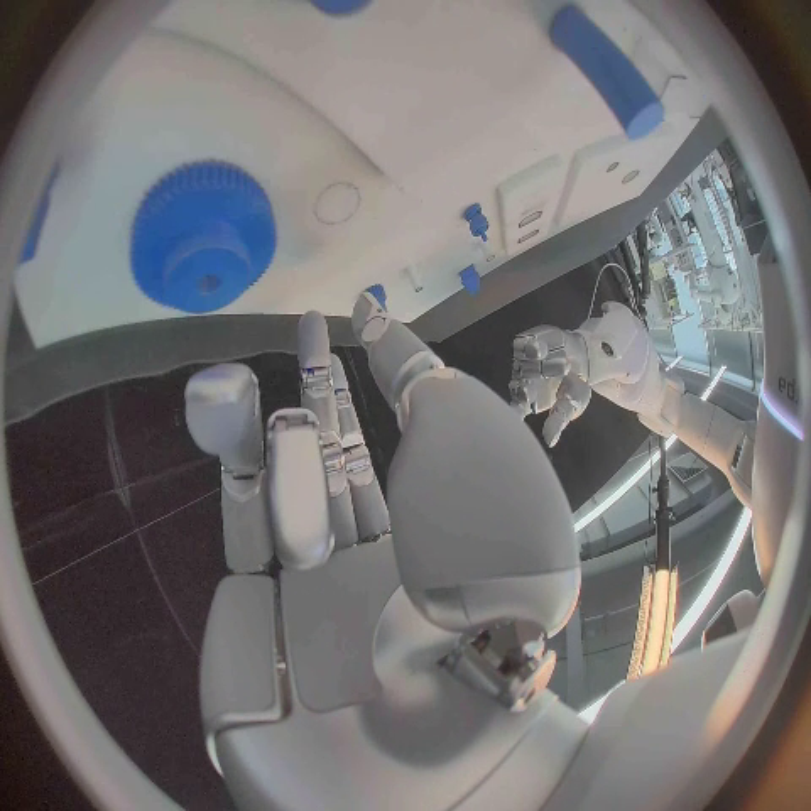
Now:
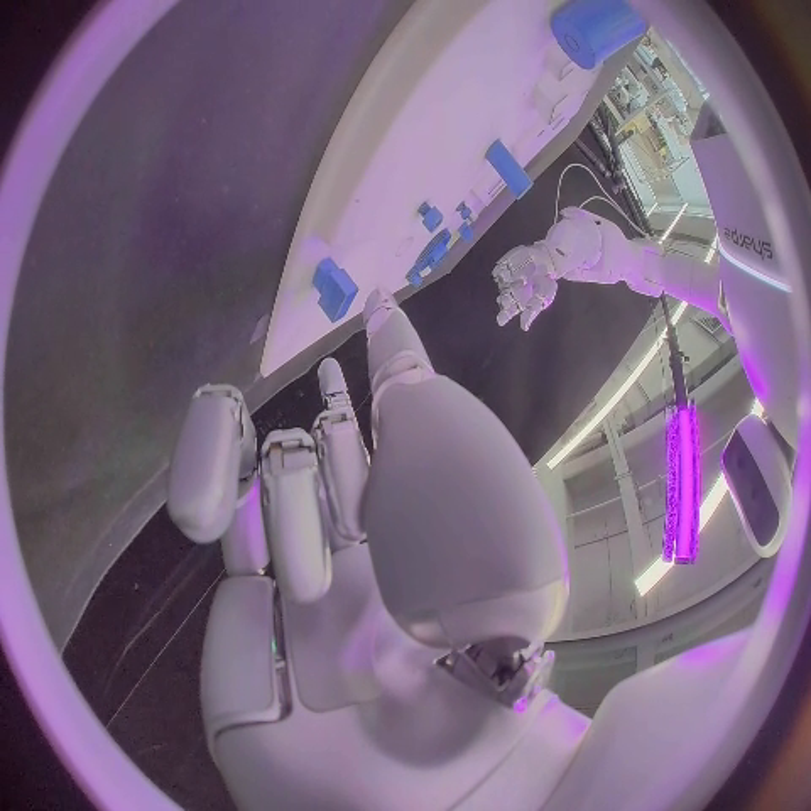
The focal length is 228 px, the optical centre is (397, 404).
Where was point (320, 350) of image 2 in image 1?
[191, 350]
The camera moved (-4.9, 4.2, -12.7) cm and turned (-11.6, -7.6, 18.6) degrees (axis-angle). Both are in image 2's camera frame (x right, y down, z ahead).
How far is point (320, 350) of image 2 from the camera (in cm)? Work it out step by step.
Match in image 1: (191, 350)
Lens distortion: too large to triangulate
Depth by eye ≈ 27.1 cm
